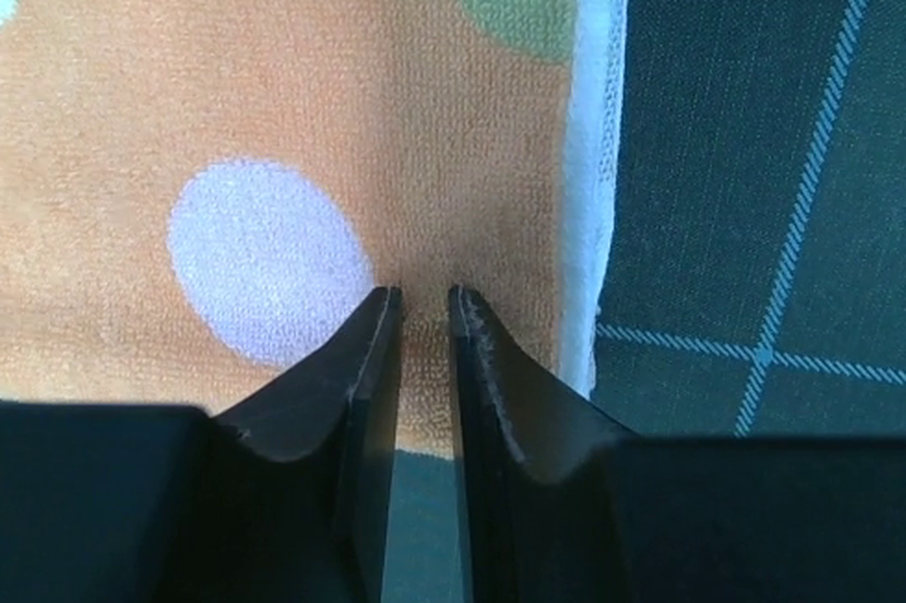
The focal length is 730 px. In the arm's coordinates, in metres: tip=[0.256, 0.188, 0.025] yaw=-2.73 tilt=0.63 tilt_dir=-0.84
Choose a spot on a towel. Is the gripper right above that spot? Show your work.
Towel: pixel (213, 58)
Going straight down, the gripper lands at: (426, 305)
Error right in the image: about -0.042 m
Error up in the image: about 0.050 m
Image right, in the arm's axes = (cos(yaw), sin(yaw)) = (cos(-2.73), sin(-2.73)) = (-0.916, -0.400)
Image up, in the arm's axes = (-sin(yaw), cos(yaw)) = (0.400, -0.916)
Move = error right * image right + error up * image up = -0.042 * (-0.916, -0.400) + 0.050 * (0.400, -0.916) = (0.058, -0.029) m
New position = tip + move = (0.256, 0.188) + (0.058, -0.029) = (0.314, 0.159) m
Length of the move = sqrt(0.058^2 + (-0.029)^2) = 0.065 m
Lined up (within 0.02 m)? 0.065 >= 0.02, so no
